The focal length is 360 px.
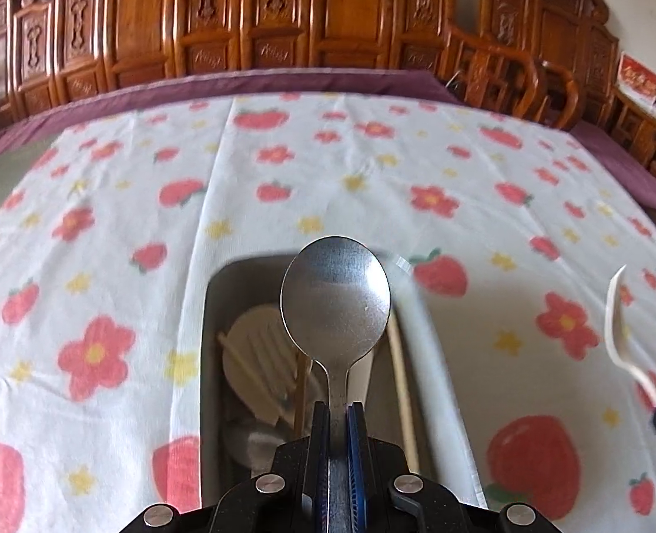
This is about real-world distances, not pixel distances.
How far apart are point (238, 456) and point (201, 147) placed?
38.1cm

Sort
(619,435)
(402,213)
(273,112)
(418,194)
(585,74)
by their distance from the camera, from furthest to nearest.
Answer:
(585,74) > (273,112) > (418,194) > (402,213) > (619,435)

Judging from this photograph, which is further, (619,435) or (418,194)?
(418,194)

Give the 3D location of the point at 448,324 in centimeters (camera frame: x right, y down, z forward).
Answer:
(9.0, 4.2, 25.8)

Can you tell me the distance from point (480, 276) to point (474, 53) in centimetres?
92.3

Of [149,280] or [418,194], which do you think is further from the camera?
[418,194]

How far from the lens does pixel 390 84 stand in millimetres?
981

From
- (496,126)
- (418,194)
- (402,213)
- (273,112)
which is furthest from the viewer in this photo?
(496,126)

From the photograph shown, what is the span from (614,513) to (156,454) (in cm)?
31.8

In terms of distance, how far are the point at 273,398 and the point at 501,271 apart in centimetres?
23.0

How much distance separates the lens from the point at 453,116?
56.2cm

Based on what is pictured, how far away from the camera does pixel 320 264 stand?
0.14m

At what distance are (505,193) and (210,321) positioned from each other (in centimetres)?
37.2

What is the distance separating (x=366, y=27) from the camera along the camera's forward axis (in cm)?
101.6

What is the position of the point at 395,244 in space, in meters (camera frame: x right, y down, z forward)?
(0.059, -0.020, 0.314)

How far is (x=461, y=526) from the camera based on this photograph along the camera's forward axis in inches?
2.22

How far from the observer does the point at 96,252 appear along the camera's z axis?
11.47 inches

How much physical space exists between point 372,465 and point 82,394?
0.719 feet

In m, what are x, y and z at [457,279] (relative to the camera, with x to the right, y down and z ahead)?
(0.109, 0.009, 0.291)

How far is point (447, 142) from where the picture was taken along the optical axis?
1.570 feet

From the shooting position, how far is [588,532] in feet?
0.47

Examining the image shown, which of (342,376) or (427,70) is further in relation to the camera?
(427,70)

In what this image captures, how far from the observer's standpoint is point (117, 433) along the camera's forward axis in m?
0.18
